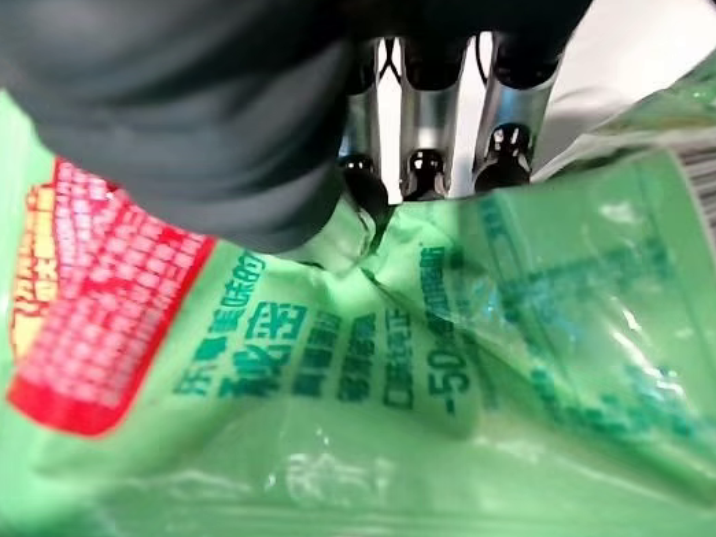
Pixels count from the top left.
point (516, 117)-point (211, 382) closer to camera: Point (211, 382).
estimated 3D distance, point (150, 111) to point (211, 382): 0.05 m.
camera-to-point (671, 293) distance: 0.08 m.
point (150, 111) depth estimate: 0.05 m.
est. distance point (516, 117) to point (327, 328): 0.08 m.
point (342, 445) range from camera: 0.07 m.
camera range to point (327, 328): 0.09 m.
